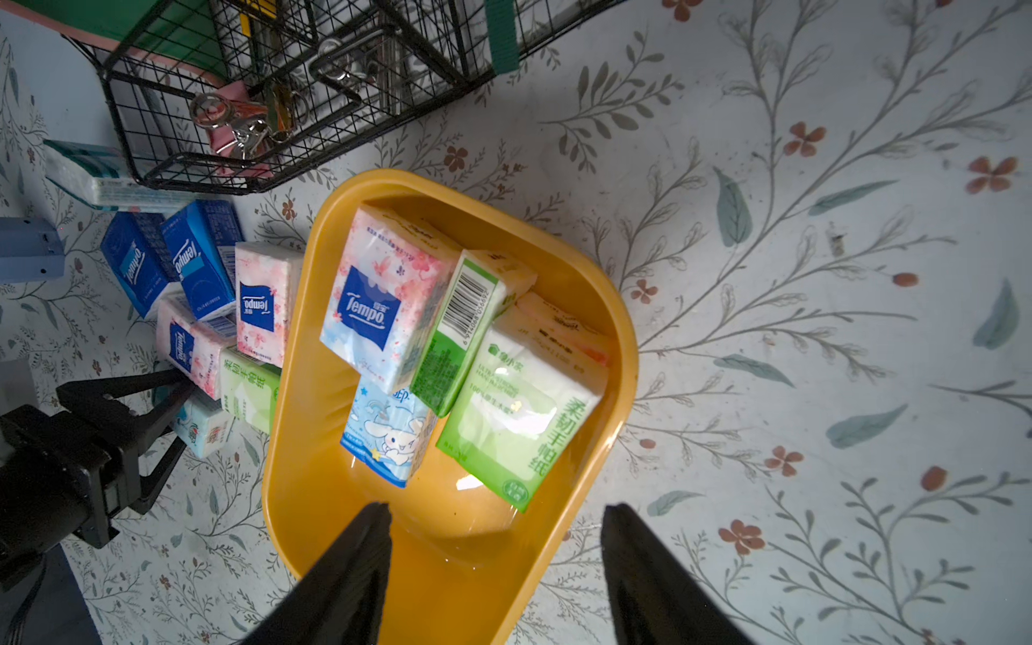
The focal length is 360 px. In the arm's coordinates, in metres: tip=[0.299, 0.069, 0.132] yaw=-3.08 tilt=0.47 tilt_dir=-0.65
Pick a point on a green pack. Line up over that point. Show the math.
Green pack: pixel (492, 278)
Going straight down, the gripper lands at: (554, 420)
Gap right in the picture ≈ -0.031 m
Gap up in the picture ≈ 0.054 m
Picture right, in the arm's axes = (cos(yaw), sin(yaw)) = (cos(-3.08), sin(-3.08)) = (-0.998, -0.062)
Picture up, in the arm's axes = (-sin(yaw), cos(yaw)) = (0.062, -0.998)
Move = gap right · picture right + gap up · picture up = -0.031 · (-0.998, -0.062) + 0.054 · (0.062, -0.998) = (0.034, -0.052) m
Goal = tip + move = (0.299, 0.069) + (0.034, -0.052) = (0.333, 0.017) m
Length of the move = √(0.034² + (-0.052)²) = 0.062 m
Lined up to begin with (within 0.02 m)? 0.062 ≥ 0.02, so no
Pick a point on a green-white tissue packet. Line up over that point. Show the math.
Green-white tissue packet: pixel (532, 391)
Going straight down, the gripper lands at: (554, 420)
Gap right in the picture ≈ -0.009 m
Gap up in the picture ≈ 0.011 m
Picture right, in the arm's axes = (cos(yaw), sin(yaw)) = (cos(-3.08), sin(-3.08)) = (-0.998, -0.062)
Picture up, in the arm's axes = (-sin(yaw), cos(yaw)) = (0.062, -0.998)
Move = gap right · picture right + gap up · picture up = -0.009 · (-0.998, -0.062) + 0.011 · (0.062, -0.998) = (0.010, -0.010) m
Goal = tip + move = (0.299, 0.069) + (0.010, -0.010) = (0.309, 0.059) m
Length of the move = √(0.010² + (-0.010)²) = 0.014 m
Lined up to begin with (within 0.02 m)? 0.014 < 0.02, so yes
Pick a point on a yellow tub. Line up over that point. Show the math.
Yellow tub: pixel (471, 556)
Going straight down, the gripper lands at: (554, 420)
Gap right in the picture ≈ -0.070 m
Gap up in the picture ≈ -0.136 m
Picture right, in the arm's axes = (cos(yaw), sin(yaw)) = (cos(-3.08), sin(-3.08)) = (-0.998, -0.062)
Picture up, in the arm's axes = (-sin(yaw), cos(yaw)) = (0.062, -0.998)
Move = gap right · picture right + gap up · picture up = -0.070 · (-0.998, -0.062) + (-0.136) · (0.062, -0.998) = (0.061, 0.140) m
Goal = tip + move = (0.299, 0.069) + (0.061, 0.140) = (0.360, 0.209) m
Length of the move = √(0.061² + 0.140²) = 0.153 m
Lined up to begin with (within 0.02 m)? 0.153 ≥ 0.02, so no
